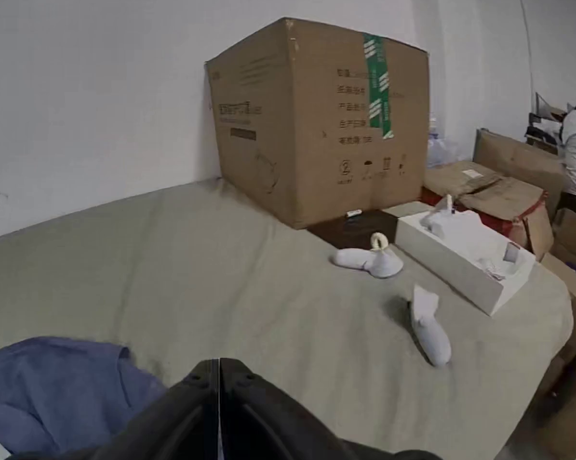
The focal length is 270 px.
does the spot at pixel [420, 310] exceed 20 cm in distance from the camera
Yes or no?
Yes.
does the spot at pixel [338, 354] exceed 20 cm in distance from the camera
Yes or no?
Yes.
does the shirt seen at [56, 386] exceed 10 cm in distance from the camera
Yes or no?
Yes.
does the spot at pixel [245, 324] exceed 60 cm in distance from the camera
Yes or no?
No.
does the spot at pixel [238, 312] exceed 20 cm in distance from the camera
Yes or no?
Yes.
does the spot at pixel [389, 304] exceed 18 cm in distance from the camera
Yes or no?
Yes.
